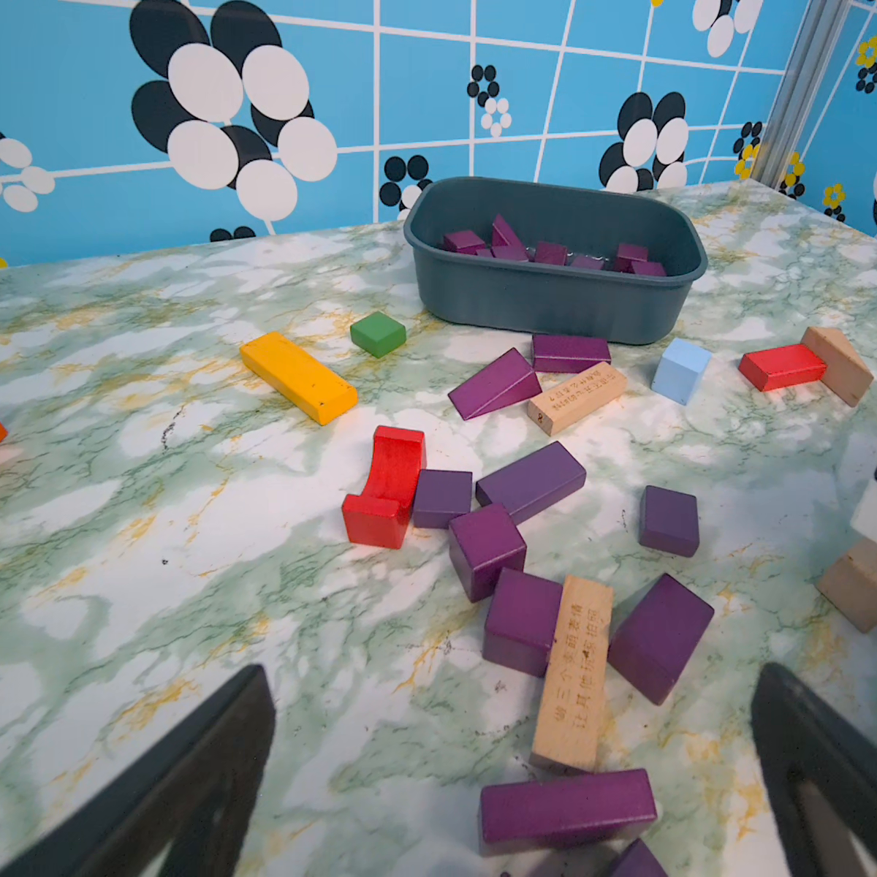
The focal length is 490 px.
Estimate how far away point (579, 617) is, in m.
0.230
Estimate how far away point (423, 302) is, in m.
0.413
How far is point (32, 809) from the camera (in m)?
0.178
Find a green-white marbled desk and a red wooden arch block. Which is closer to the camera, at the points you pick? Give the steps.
Green-white marbled desk: at (6, 607), depth ≈ 22.6 cm
Red wooden arch block: at (384, 485), depth ≈ 27.6 cm
Depths: 22.6 < 27.6
Closer: green-white marbled desk
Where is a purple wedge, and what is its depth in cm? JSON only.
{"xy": [495, 384], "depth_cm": 34.5}
